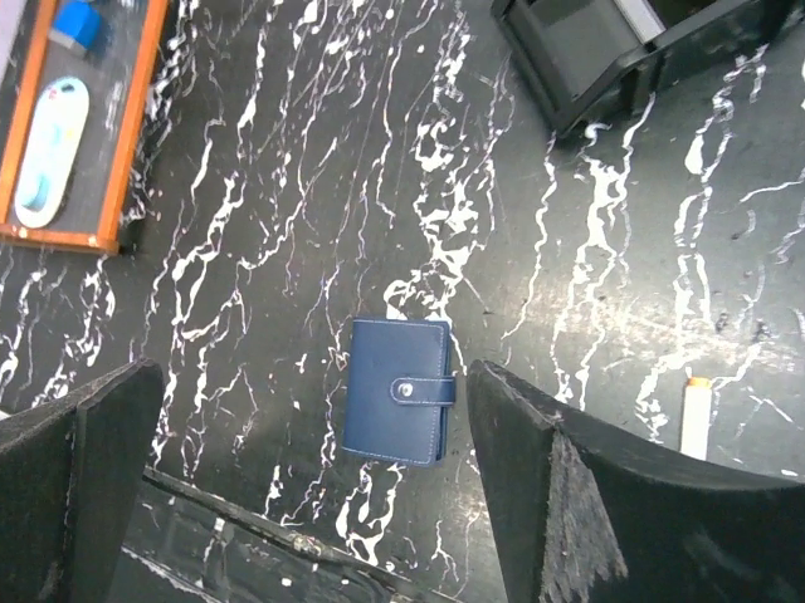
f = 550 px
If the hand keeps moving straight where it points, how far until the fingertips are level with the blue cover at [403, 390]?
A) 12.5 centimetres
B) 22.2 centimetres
A)

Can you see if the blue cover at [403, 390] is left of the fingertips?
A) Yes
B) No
B)

